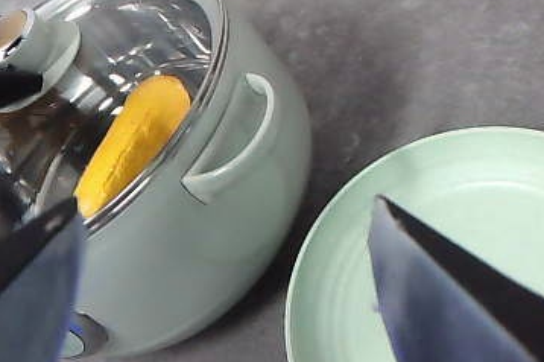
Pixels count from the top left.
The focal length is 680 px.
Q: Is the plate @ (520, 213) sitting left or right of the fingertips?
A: Right, judging by the image.
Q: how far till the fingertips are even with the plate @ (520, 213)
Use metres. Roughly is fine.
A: About 0.20 m, forward only.
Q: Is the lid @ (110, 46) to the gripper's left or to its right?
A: left
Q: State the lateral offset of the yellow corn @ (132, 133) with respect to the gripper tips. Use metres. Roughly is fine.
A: Maybe 0.06 m left.
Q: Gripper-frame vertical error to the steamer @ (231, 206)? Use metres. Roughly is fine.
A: Move the gripper 0.13 m down.
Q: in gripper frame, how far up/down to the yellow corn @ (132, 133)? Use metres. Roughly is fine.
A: It's 0.12 m down.
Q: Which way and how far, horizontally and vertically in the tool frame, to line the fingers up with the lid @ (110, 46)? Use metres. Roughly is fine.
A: It's 0.09 m left and 0.09 m down in the gripper's frame.
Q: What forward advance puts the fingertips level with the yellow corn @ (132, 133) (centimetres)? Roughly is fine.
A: Looks like 29 cm.
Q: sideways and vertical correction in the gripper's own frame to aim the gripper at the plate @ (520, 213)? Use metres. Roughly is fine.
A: It's 0.16 m right and 0.13 m down.
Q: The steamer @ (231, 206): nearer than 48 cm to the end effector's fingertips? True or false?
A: true
